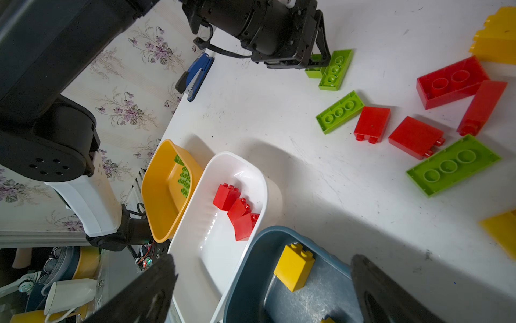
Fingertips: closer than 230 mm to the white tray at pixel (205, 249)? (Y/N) N
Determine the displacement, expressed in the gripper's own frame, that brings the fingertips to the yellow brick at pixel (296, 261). 46 mm right, 119 mm down and 85 mm forward
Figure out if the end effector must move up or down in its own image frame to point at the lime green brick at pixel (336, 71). up
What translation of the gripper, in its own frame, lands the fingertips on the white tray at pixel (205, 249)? 113 mm left, 240 mm down and 199 mm forward
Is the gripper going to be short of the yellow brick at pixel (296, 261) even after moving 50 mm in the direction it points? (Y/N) Y
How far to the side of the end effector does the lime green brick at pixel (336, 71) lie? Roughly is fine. 127 mm right
